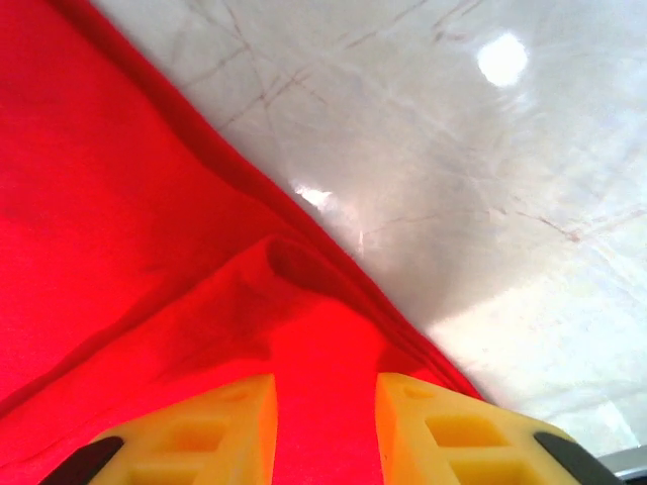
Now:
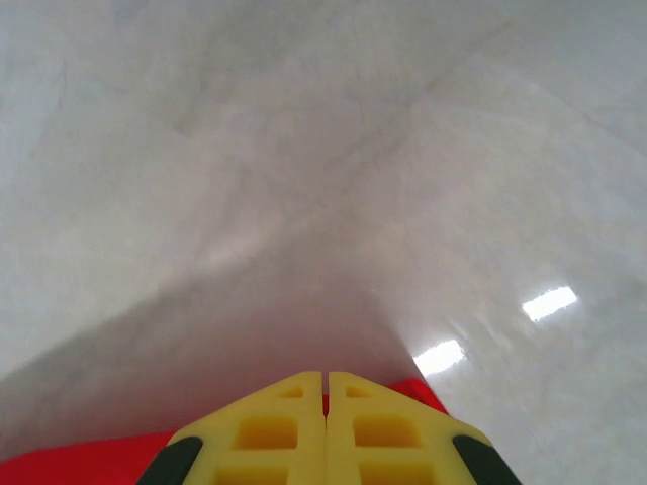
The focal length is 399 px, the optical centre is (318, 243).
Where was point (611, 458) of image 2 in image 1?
out of view
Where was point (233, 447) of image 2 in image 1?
on the gripper
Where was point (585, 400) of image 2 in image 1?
out of view
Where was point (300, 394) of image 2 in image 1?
on the gripper
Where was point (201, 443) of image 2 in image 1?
on the gripper
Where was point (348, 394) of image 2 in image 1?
on the gripper
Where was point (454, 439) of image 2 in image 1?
on the gripper
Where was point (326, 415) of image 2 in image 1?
on the gripper
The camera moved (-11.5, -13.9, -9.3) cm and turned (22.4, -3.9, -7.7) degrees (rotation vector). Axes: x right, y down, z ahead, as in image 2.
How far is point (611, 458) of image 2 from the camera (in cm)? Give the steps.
Match in image 1: out of view, so can't triangulate
Depth ≈ 13.8 cm
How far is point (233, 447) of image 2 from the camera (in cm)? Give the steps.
Match in image 1: it moves with the camera, so can't triangulate
Depth ≈ 6.3 cm
